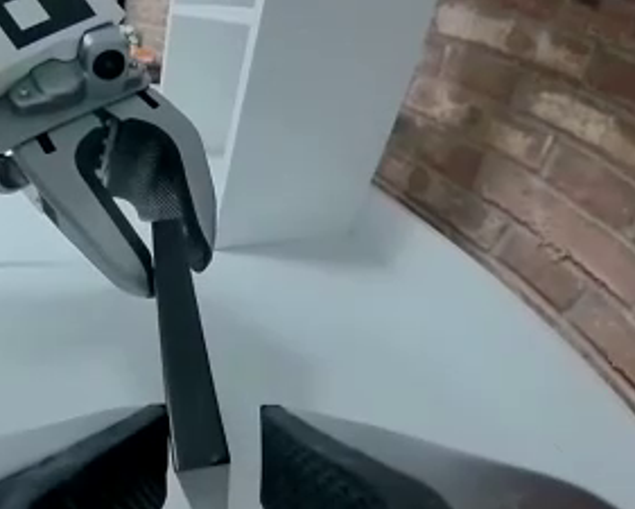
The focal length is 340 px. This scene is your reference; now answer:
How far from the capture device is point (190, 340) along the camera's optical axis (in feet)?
0.36

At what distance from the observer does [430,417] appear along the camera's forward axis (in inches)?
11.93

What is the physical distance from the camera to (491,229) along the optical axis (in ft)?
1.52

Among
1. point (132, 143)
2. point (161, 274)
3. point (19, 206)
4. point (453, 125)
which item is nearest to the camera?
point (161, 274)

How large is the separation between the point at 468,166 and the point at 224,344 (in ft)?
1.31

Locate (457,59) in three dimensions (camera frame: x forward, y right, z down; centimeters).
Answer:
(45.0, 21.0, -26.5)

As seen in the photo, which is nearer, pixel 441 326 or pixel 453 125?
pixel 441 326

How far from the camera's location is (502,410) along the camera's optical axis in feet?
1.11

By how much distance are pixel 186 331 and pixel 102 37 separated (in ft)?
0.51

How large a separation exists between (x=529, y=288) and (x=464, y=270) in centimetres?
10.3

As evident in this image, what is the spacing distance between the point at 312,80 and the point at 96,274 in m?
0.30

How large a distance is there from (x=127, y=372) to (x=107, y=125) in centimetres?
18.5

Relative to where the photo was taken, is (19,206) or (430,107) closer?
(19,206)

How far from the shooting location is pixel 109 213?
142 millimetres

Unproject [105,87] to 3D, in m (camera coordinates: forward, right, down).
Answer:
(0.150, -0.112, -0.094)

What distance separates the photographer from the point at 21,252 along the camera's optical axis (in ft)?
0.90

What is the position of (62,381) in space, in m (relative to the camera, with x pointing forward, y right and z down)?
(0.199, -0.184, 0.100)

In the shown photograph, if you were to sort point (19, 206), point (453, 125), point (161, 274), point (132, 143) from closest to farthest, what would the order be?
point (161, 274)
point (132, 143)
point (19, 206)
point (453, 125)

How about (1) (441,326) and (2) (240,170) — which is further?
(1) (441,326)

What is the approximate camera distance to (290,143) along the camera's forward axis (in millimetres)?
365

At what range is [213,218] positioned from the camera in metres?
0.19

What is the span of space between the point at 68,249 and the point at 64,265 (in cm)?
2.7

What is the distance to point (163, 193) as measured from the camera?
19.9 centimetres
